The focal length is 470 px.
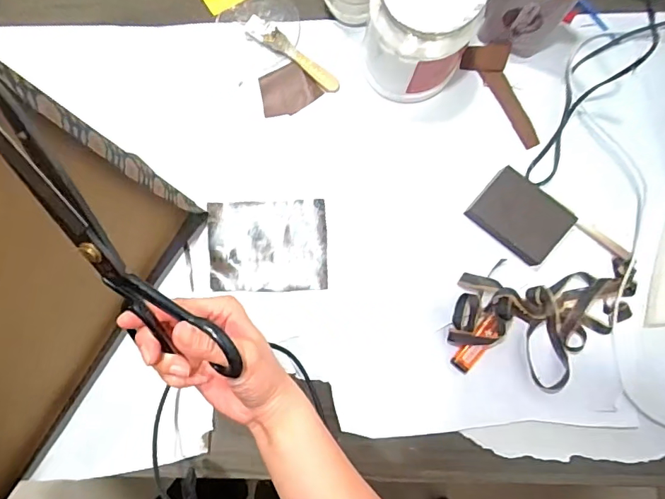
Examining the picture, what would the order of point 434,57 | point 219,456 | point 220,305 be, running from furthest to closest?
point 219,456 → point 434,57 → point 220,305

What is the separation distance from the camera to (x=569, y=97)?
0.569 meters

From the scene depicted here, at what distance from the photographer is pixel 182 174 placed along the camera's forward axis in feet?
1.821

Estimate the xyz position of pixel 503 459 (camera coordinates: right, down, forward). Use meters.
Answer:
(0.186, 0.230, 0.531)

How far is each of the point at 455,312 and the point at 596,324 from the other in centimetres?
15.3

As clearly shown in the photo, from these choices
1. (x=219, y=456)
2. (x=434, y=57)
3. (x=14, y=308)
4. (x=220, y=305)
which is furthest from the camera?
(x=219, y=456)

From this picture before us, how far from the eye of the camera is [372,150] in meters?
0.562

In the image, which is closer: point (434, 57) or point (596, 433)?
point (434, 57)

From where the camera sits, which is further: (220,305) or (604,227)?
(604,227)

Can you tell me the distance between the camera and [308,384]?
536 millimetres

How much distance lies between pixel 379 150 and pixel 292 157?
4.14 inches

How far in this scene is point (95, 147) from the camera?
0.336m

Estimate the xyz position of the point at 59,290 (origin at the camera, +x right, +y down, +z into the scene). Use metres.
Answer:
(-0.267, 0.040, 0.435)

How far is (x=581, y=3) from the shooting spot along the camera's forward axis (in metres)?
0.588

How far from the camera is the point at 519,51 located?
22.60 inches

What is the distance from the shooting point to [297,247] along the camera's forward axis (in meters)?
0.554

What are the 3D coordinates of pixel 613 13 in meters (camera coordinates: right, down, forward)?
(0.329, -0.278, 0.582)

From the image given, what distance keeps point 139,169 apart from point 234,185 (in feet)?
0.535

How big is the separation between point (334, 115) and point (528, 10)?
227mm

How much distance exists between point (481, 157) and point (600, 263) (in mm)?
179

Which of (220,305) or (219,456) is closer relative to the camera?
(220,305)

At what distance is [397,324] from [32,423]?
1.390 ft

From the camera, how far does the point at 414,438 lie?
1.771 feet
